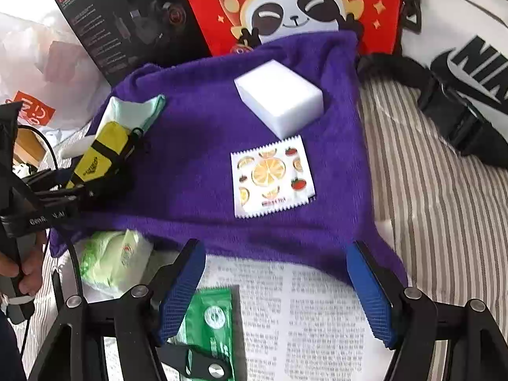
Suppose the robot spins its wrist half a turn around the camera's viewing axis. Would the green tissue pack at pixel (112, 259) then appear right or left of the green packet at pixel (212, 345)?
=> Right
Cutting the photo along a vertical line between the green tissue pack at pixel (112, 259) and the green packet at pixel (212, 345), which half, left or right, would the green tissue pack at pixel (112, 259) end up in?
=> Left
